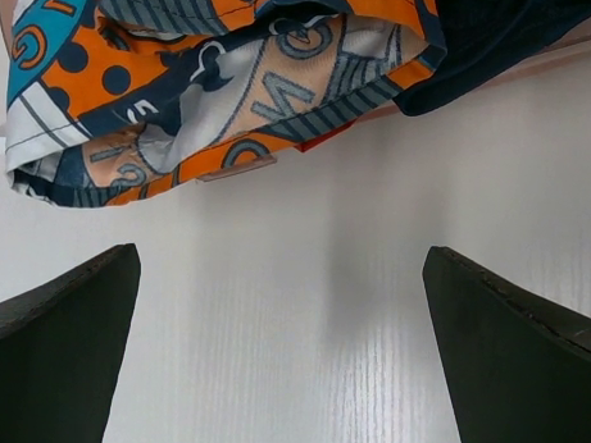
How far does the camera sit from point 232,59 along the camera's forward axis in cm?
18.8

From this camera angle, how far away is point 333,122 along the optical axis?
0.19 m

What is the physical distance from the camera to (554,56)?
19.9cm

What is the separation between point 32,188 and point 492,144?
24.6 centimetres

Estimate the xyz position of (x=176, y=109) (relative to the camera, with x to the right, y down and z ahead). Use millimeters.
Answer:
(-50, -48, 214)

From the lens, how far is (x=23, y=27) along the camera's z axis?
8.66 inches

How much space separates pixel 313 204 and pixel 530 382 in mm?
243

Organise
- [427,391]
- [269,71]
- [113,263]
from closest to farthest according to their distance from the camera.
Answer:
[113,263] < [269,71] < [427,391]

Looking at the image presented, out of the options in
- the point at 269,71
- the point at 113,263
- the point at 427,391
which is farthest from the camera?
the point at 427,391

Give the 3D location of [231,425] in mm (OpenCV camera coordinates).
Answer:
(-41, 129, 321)

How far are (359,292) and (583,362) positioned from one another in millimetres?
236

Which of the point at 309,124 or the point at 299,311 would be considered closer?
the point at 309,124

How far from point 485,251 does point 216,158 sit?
174mm

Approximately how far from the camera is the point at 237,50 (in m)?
0.19

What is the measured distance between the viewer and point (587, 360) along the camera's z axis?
76mm

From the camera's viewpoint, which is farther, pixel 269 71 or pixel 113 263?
pixel 269 71

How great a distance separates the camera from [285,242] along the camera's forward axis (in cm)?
33.1

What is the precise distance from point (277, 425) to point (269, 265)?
0.330 feet

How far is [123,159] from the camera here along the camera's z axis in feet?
0.77

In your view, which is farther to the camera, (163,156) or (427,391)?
(427,391)

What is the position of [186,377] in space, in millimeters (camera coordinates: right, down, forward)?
(-73, 102, 336)

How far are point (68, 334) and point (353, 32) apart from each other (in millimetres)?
137

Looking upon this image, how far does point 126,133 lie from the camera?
9.33 inches
